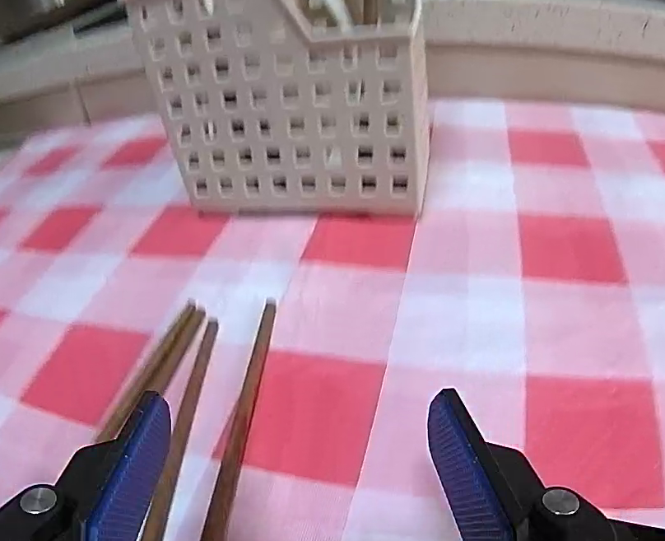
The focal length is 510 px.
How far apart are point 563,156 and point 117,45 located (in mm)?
402

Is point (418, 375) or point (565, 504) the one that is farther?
point (418, 375)

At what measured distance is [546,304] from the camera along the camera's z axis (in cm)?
21.7

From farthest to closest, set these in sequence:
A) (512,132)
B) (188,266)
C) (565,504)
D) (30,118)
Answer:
(30,118) → (512,132) → (188,266) → (565,504)

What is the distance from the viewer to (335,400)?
0.633ft

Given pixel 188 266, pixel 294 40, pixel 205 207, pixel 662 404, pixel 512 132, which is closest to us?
pixel 662 404

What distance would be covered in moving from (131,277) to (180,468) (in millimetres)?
134

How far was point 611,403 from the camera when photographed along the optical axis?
17.1cm

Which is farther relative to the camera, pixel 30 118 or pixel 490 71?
pixel 30 118

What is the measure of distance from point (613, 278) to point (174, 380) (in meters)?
0.211

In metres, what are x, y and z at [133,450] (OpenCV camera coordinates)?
(-0.039, 0.036, 0.091)

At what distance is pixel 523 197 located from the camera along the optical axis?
0.931 feet

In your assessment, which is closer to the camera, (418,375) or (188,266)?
(418,375)

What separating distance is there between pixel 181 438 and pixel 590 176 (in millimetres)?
281

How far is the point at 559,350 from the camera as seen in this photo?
0.196 m

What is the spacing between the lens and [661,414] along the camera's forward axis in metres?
0.162

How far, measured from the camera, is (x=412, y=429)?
0.178 meters

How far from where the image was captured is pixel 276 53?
0.229 metres

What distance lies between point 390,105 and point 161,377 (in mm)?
165

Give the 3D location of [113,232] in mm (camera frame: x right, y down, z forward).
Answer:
(-145, -26, 316)

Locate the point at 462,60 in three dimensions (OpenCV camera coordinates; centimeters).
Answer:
(10.7, -16.8, 37.6)

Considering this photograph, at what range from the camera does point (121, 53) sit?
427 millimetres

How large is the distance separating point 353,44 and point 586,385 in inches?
7.01
